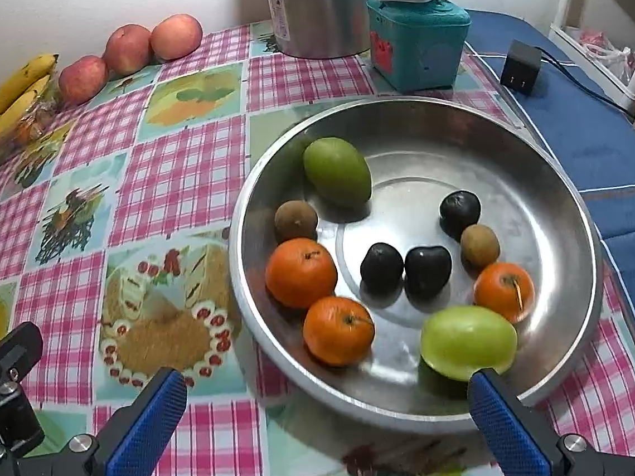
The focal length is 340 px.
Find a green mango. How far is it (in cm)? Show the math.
Position in the image: (338, 171)
Edge pixels: (310, 142), (367, 205)
Span in pixels = √((367 - 310)² + (205 - 142)²) = 85 px
Actual span ≈ 5.8 cm
Depth = focal length · actual span / span in pixels = 340 · 5.8 / 85 = 23.2 cm
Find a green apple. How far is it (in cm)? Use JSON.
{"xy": [469, 343], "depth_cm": 15.2}
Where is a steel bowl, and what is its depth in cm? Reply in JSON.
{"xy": [566, 202], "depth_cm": 19.1}
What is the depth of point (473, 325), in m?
0.155
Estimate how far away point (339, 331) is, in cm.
16.6
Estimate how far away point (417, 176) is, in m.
0.242
